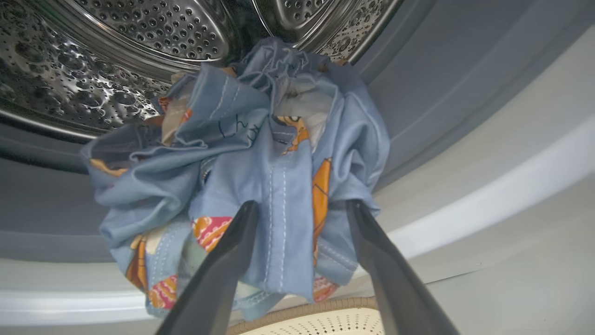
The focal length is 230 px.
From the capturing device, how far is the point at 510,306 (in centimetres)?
32.5

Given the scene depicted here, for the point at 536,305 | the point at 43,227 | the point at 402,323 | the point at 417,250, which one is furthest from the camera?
the point at 536,305

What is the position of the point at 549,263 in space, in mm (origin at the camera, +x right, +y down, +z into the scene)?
(407, 164, 349)

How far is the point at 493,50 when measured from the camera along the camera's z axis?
7.9 centimetres

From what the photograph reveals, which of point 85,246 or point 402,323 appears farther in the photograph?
point 85,246

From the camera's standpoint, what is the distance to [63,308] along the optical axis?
0.507 feet

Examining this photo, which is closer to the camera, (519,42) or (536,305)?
(519,42)

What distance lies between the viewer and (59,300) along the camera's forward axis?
15.5 cm

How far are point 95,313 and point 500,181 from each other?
280mm

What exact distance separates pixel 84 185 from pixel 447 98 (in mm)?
193

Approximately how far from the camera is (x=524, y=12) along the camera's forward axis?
0.071 m

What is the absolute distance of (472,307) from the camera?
33.3cm

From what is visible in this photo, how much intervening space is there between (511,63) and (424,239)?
11.3 centimetres

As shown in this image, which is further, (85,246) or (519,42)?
(85,246)

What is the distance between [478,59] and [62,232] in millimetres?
200

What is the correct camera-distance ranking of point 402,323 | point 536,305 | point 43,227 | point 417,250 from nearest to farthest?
point 402,323 < point 43,227 < point 417,250 < point 536,305

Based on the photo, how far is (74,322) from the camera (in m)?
0.156

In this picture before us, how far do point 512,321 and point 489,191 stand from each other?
34.7 cm

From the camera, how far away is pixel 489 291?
0.342 m

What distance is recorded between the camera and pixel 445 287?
1.160ft

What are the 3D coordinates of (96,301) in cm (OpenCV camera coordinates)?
(-14.8, 10.4, 16.3)

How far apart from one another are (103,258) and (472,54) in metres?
0.204

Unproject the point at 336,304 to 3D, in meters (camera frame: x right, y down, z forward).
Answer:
(0.042, 0.151, 0.243)
